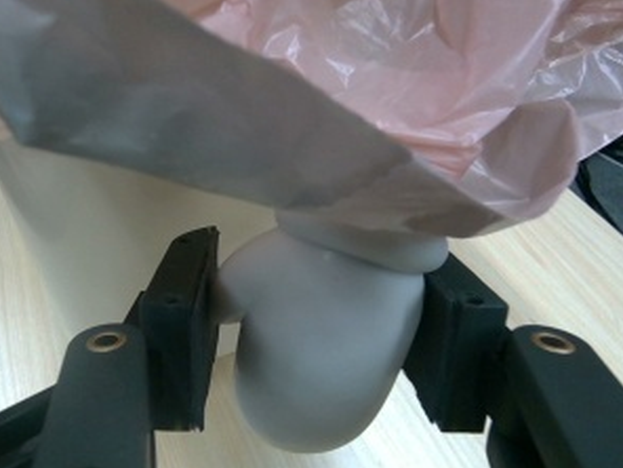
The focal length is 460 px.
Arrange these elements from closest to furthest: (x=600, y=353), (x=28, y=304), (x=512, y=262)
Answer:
(x=28, y=304)
(x=600, y=353)
(x=512, y=262)

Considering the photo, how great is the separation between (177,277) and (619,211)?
6.231ft

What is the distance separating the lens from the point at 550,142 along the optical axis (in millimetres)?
75

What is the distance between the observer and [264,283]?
0.280 ft

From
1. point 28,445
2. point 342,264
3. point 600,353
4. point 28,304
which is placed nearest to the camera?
point 28,445

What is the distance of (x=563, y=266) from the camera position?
414 millimetres

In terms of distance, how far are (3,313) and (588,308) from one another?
0.426 m

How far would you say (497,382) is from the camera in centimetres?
7.7

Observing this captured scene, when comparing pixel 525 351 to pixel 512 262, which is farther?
pixel 512 262

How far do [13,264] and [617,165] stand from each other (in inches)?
82.22

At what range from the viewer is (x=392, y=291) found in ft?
0.271

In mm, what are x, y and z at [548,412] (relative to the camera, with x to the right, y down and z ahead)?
(28, 22, 58)

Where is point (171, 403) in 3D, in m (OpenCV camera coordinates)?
(-0.023, 0.028, 0.072)

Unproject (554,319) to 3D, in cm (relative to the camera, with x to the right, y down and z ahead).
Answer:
(18.5, 6.5, 37.1)

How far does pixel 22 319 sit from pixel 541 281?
38.7 cm

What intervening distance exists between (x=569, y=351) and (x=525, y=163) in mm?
29

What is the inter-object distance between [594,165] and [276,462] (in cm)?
193.5

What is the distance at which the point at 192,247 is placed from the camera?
0.094 metres

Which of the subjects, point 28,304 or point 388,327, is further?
point 28,304

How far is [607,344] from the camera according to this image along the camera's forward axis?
14.44 inches

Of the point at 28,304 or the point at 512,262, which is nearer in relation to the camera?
the point at 28,304

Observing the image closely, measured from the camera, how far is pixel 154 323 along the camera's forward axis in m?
0.070

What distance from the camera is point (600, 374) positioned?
0.066 metres
